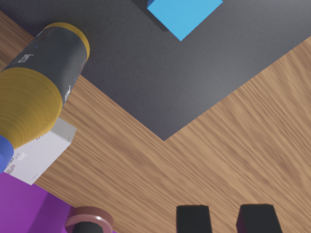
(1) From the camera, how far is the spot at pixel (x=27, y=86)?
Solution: roughly 23.2 cm
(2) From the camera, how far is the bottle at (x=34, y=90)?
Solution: roughly 23.4 cm
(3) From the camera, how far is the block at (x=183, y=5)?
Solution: roughly 29.1 cm
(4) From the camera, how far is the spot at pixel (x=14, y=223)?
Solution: roughly 57.4 cm
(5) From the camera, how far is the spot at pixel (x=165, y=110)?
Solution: roughly 41.1 cm
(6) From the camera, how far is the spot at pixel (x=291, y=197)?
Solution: roughly 51.5 cm
